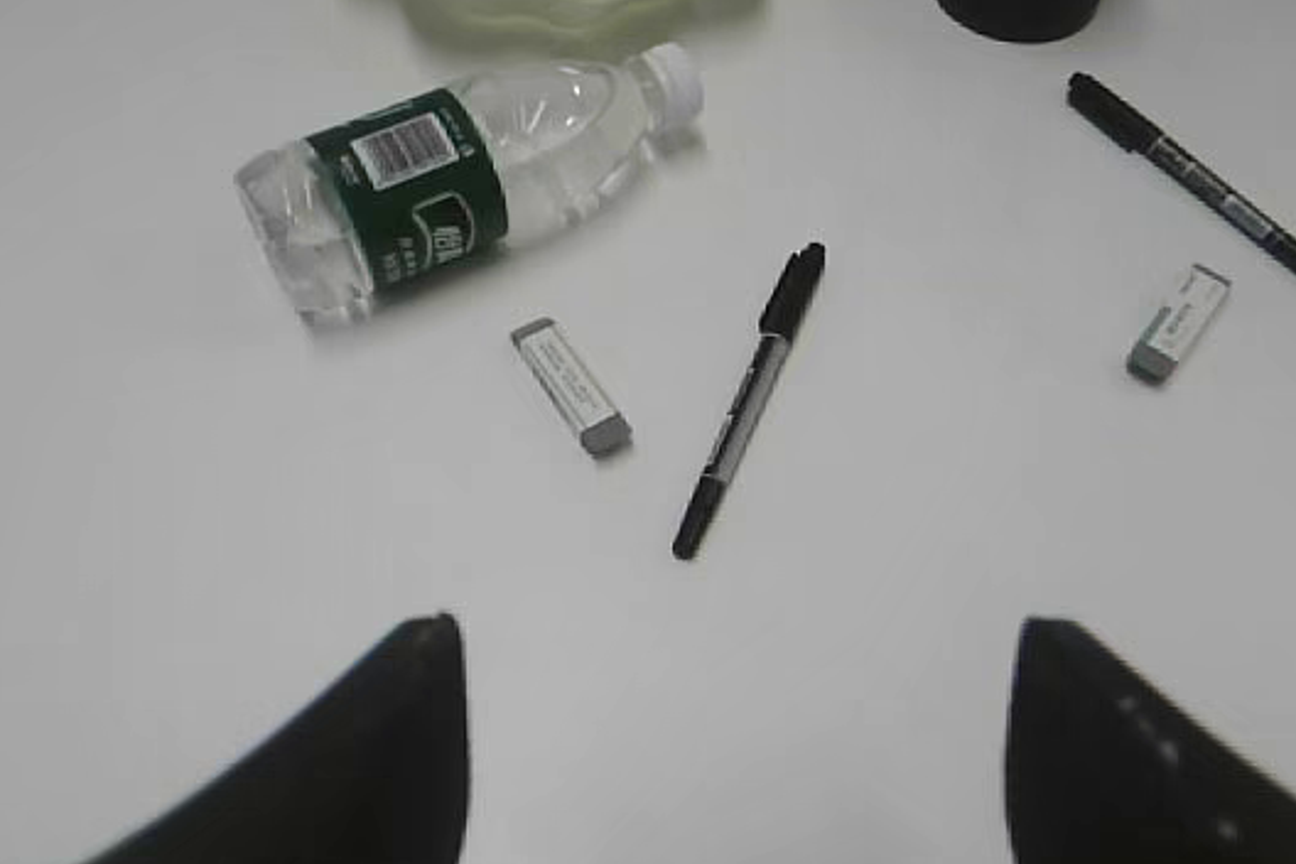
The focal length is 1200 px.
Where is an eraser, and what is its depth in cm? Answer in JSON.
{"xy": [555, 364], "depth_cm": 42.1}
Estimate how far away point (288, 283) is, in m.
0.42
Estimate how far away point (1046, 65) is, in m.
0.54
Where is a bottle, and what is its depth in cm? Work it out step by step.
Pixel: (398, 192)
Edges: (267, 252), (699, 92)
Size in pixels = sqrt((699 - 267)^2 + (252 - 92)^2) = 461 px
Real size: about 17.3 cm
Distance = focal length * real size / size in pixels = 1200 * 17.3 / 461 = 45.0 cm
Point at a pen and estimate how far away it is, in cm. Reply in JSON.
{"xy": [1091, 99], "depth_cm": 51.1}
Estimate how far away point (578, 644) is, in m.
0.37
